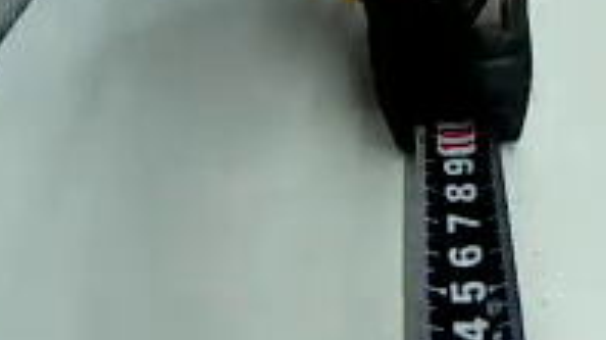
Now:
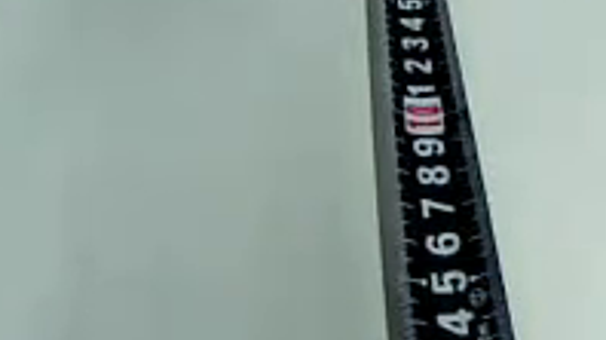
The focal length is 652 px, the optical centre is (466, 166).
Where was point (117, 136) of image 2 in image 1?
out of view
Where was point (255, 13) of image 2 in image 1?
out of view
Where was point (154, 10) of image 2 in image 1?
[92, 335]
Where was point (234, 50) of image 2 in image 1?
out of view
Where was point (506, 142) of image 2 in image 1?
out of view
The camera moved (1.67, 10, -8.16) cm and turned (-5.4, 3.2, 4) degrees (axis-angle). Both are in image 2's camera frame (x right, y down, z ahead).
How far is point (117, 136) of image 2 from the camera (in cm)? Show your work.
In image 1: out of view, so can't triangulate
Estimated depth ≈ 19.1 cm
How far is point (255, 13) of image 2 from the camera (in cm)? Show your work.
In image 1: out of view, so can't triangulate
Estimated depth ≈ 22.4 cm
